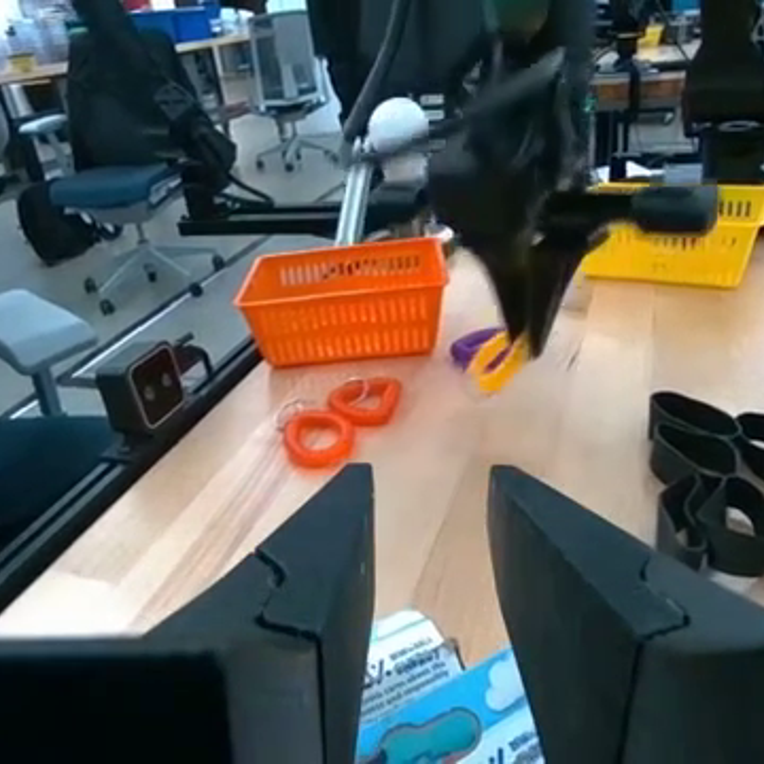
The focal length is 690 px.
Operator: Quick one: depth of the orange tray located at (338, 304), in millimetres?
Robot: roughly 476 mm
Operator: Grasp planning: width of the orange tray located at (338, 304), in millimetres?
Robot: roughly 138 mm
